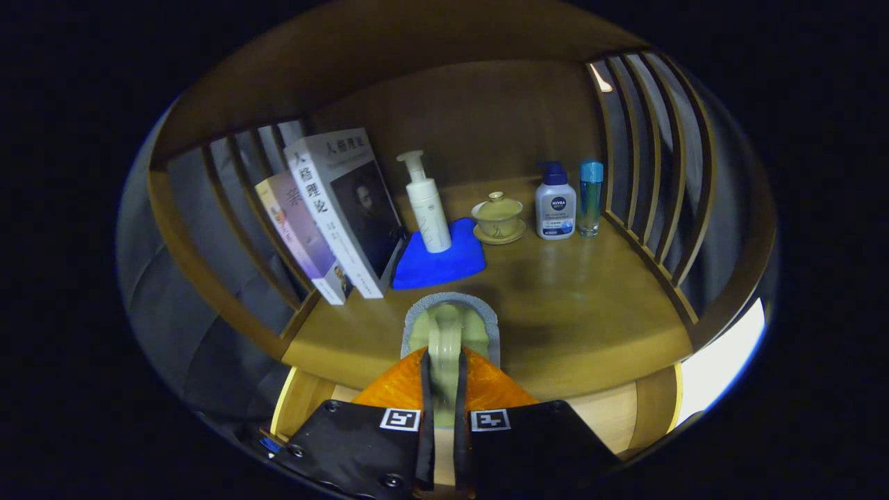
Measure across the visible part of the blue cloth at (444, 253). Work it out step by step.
True span: about 13.0 cm
Edges: (396, 268), (479, 243)
Span in pixels = sqrt((479 - 396)^2 + (268 - 243)^2) = 87 px
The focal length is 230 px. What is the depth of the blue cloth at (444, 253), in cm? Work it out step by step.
Distance from the camera = focal length * true span / span in pixels = 230 * 13.0 / 87 = 34.4 cm
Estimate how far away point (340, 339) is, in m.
0.263
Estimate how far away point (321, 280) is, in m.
0.288
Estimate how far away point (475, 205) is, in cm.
40.5
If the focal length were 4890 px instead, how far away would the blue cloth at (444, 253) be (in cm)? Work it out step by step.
Distance from the camera = focal length * true span / span in pixels = 4890 * 13.0 / 87 = 730.7 cm
